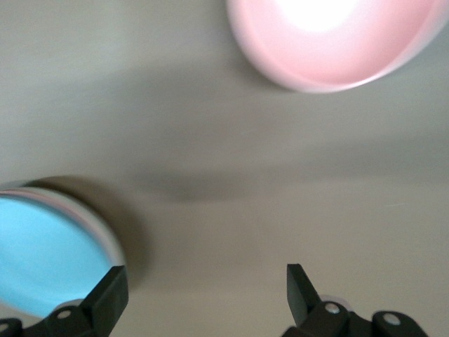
the pink plate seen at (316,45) alignment move from the gripper axis: right: 8.7 centimeters, up: 15.5 centimeters
the pink plate approach depth from the gripper tips: 7.9 centimeters
